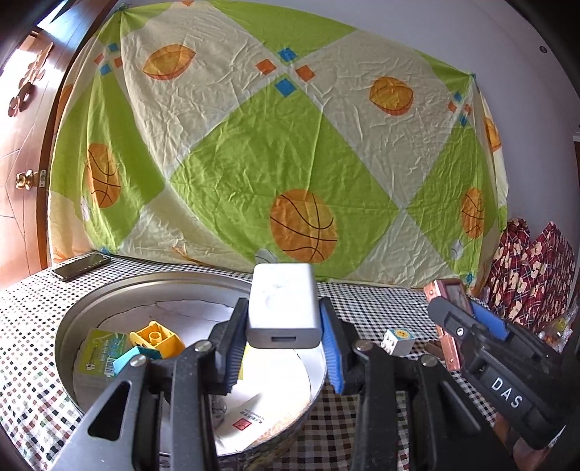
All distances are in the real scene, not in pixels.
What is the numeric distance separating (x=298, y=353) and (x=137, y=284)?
23.4cm

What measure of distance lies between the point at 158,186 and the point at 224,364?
19.23 inches

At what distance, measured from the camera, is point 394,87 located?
0.409 metres

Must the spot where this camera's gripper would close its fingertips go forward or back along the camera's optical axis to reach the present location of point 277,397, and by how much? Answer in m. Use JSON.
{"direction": "forward", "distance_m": 0.020}

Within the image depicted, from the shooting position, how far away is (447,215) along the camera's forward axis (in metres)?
0.499

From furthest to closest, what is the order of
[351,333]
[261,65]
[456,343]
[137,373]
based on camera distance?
[261,65] > [456,343] > [351,333] > [137,373]

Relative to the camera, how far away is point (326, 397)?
193 mm

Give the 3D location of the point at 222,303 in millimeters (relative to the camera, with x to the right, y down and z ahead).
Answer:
(-92, 83, 317)

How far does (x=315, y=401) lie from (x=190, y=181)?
454 millimetres

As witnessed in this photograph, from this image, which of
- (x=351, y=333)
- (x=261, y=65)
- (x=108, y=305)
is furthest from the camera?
(x=261, y=65)

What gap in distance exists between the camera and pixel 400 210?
485 mm

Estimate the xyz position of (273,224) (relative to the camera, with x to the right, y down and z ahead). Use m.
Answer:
(-0.022, -0.050, 0.467)

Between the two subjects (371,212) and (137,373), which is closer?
(137,373)

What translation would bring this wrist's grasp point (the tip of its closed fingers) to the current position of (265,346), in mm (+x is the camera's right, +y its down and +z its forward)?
(-9, 16, -25)

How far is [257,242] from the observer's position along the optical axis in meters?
0.485

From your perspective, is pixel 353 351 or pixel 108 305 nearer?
pixel 353 351

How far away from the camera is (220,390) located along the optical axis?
64mm

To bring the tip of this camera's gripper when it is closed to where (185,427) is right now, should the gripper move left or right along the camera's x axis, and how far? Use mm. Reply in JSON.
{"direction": "left", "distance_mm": 25}

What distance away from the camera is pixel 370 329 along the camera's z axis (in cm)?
34.2

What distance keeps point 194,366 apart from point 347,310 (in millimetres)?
384

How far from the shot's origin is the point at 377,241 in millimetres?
500

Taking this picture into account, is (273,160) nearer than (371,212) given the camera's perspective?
Yes

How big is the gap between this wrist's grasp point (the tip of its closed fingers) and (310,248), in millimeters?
364

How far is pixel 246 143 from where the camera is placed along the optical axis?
416 millimetres

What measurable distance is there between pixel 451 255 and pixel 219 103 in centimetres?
73.7

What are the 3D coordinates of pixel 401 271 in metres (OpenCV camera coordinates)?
(0.313, 0.063, 0.528)

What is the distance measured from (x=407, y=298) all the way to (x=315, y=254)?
0.265m
